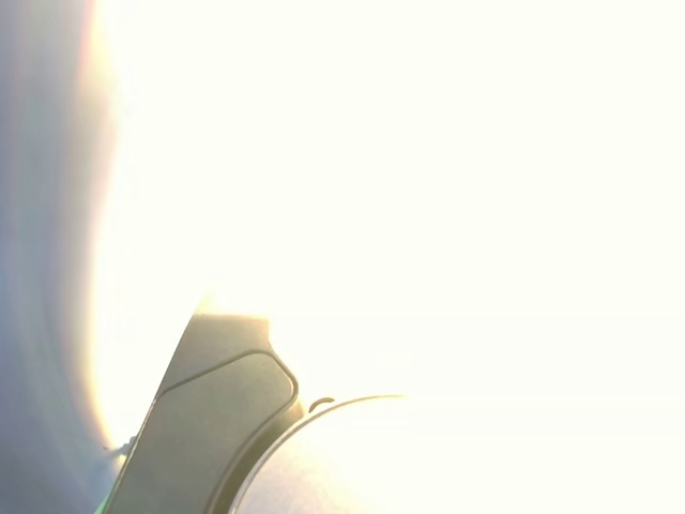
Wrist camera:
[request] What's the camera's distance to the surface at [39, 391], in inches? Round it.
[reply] 10
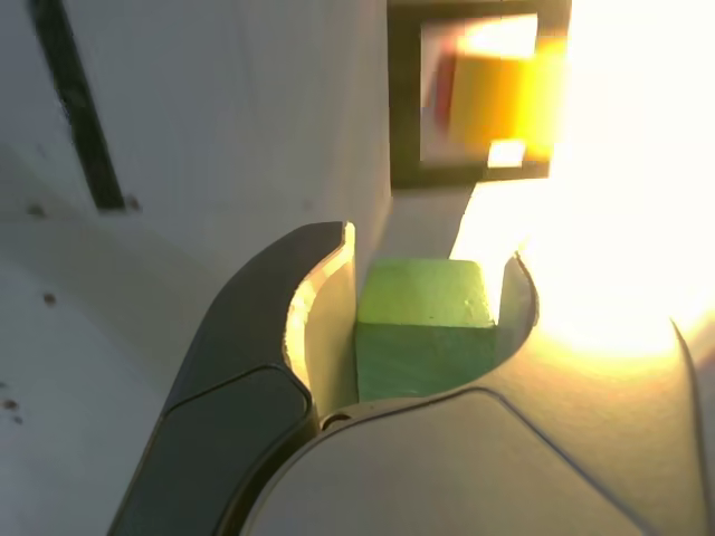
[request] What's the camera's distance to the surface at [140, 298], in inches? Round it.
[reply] 12
